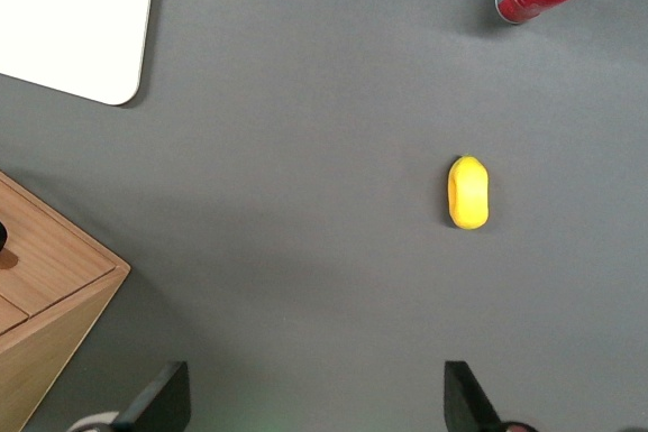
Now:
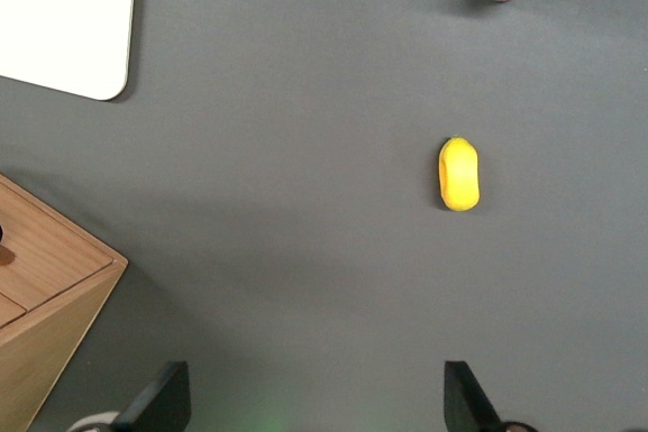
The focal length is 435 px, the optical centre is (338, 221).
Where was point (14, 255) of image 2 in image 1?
[17, 258]
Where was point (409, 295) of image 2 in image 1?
[413, 311]
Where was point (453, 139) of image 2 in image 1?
[464, 158]
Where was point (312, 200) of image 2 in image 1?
[320, 212]
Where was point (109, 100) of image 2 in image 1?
[120, 105]
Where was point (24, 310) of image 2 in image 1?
[26, 315]
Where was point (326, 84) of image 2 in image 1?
[339, 98]
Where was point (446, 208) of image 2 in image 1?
[454, 225]
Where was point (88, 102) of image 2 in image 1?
[98, 106]
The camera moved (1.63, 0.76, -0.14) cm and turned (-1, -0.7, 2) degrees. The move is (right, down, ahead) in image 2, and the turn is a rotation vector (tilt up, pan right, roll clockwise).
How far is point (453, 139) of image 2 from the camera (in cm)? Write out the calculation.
Match in image 1: (464, 158)
Lens distortion: small
Without the rotation = (464, 158) rotated by (1, 0.7, -2) degrees = (468, 146)
Disparity in x = 468 − 453 = 15 px
Pixels from centre = 468 − 338 = 130 px
Depth = (focal length × move right − pixels from centre × move ahead) / disparity = (435 × 1.63 − 130 × (-0.14)) / 15 = (709.05 − (-18.2)) / 15 = 727.25 / 15 = 48.5 cm
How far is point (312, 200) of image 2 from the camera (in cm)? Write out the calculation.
Match in image 1: (320, 212)
Lens distortion: small
Without the rotation = (320, 212) rotated by (1, 0.7, -2) degrees = (325, 205)
Disparity in x = 325 − 312 = 13 px
Pixels from centre = 325 − 338 = -13 px
Depth = (focal length × move right − pixels from centre × move ahead) / disparity = (435 × 1.63 − (-13) × (-0.14)) / 13 = (709.05 − 1.82) / 13 = 707.23 / 13 = 54.4 cm
